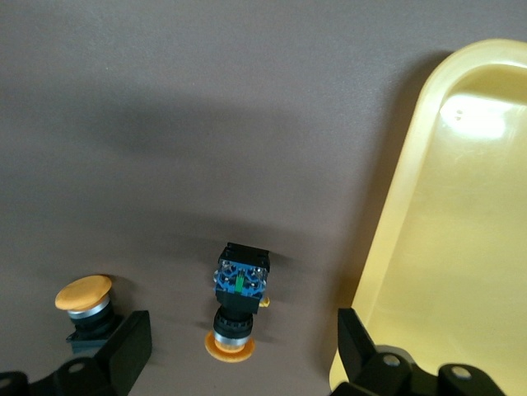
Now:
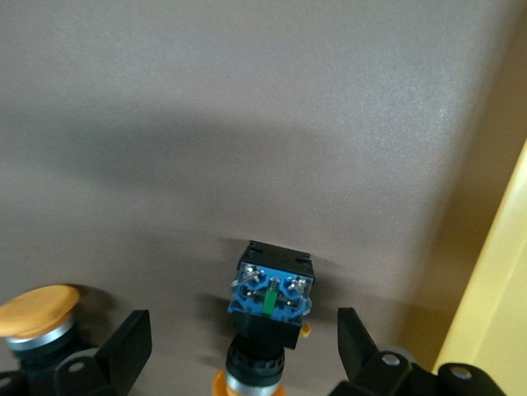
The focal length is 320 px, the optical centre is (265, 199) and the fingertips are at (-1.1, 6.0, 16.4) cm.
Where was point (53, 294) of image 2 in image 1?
[93, 281]
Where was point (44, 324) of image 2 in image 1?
[90, 302]
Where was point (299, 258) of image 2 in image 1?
[259, 254]
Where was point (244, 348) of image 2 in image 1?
[225, 314]
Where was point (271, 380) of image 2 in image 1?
[243, 334]
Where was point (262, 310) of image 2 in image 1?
[234, 289]
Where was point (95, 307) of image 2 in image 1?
[123, 290]
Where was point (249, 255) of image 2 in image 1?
[225, 254]
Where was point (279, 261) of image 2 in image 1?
[245, 256]
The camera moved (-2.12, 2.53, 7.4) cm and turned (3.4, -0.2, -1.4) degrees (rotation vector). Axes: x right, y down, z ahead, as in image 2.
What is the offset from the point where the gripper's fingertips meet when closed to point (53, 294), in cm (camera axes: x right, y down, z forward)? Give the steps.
Same point in image 1: (93, 281)
Lens distortion: small
Corrected for the turn = (93, 281) rotated by (-3.4, 0.2, 1.4) degrees = (89, 297)
Disparity in x = 89 - 53 = 36 px
Pixels from centre = 89 - 265 = -176 px
Depth = (focal length × move right - pixels from centre × move ahead) / disparity = (320 × (-2.12) - (-176) × 7.4) / 36 = (-678.4 - (-1302.4)) / 36 = 624 / 36 = 17.3 cm
Right of the camera ≈ -11.6 cm
Down from the camera ≈ 5.2 cm
From the fingertips = (right, down, depth) - fingertips = (-11.6, 5.2, 17.3) - (-1.1, 6.0, 16.4) = (-10.5, -0.8, 0.9) cm
Would closing now pinch that exact spot? no
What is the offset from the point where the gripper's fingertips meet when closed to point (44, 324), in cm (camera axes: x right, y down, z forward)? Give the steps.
Same point in image 1: (90, 302)
Lens distortion: small
Corrected for the turn = (90, 302) rotated by (-3.4, 0.2, 1.4) degrees = (85, 319)
Disparity in x = 85 - 44 = 41 px
Pixels from centre = 85 - 265 = -180 px
Depth = (focal length × move right - pixels from centre × move ahead) / disparity = (320 × (-2.12) - (-180) × 7.4) / 41 = (-678.4 - (-1332)) / 41 = 653.6 / 41 = 15.9 cm
Right of the camera = (x - centre x) × depth / focal length = (44 - 265) × 15.9 / 320 = -11.0 cm
Down from the camera = (y - centre y) × depth / focal length = (324 - 199) × 15.9 / 320 = 6.2 cm
From the fingertips = (right, down, depth) - fingertips = (-11.0, 6.2, 15.9) - (-1.1, 6.0, 16.4) = (-9.9, 0.2, -0.5) cm
Would closing now pinch that exact spot? no
